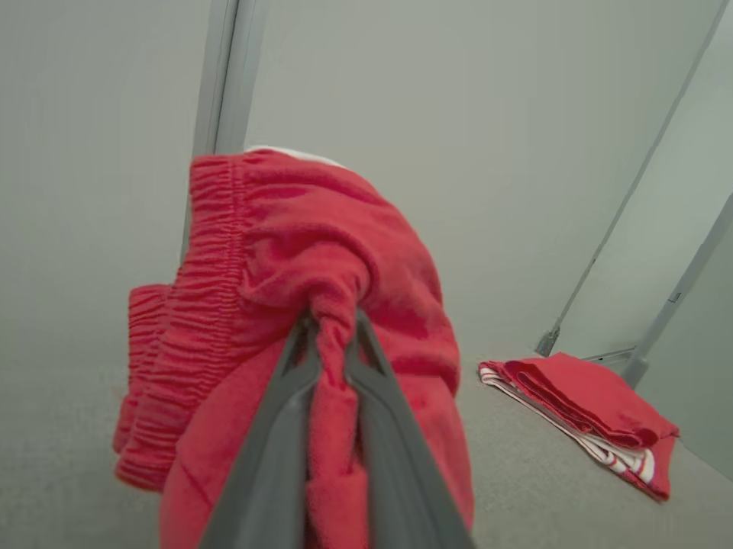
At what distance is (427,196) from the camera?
0.738 metres

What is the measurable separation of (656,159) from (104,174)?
1.282 meters

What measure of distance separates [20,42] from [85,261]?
0.269m

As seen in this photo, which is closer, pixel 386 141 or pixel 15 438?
pixel 15 438

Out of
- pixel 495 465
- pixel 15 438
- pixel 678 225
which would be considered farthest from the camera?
pixel 678 225

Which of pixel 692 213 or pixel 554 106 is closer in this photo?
pixel 554 106

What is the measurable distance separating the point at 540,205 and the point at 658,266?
19.42 inches

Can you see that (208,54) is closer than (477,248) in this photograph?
Yes

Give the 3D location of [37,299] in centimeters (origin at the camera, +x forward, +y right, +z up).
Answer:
(48.3, -46.2, -3.4)

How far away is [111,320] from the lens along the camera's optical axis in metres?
0.549

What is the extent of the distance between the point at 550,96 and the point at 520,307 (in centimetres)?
54.2

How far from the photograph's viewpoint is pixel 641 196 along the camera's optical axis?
108.4cm

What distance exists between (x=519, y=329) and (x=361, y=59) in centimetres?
86.6

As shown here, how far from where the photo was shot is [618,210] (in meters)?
1.092

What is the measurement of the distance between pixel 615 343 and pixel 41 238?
1438 millimetres

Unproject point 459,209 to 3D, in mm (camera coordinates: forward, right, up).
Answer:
(793, 192, 135)

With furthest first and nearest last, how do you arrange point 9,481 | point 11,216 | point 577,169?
point 577,169 → point 11,216 → point 9,481

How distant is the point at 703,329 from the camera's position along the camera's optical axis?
0.951 meters

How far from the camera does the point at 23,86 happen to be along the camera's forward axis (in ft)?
1.279

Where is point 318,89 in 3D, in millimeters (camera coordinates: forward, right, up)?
(552, -71, 272)

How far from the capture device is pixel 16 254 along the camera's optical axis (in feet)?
1.473

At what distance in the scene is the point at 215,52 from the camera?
1.566 ft

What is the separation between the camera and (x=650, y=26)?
816 millimetres
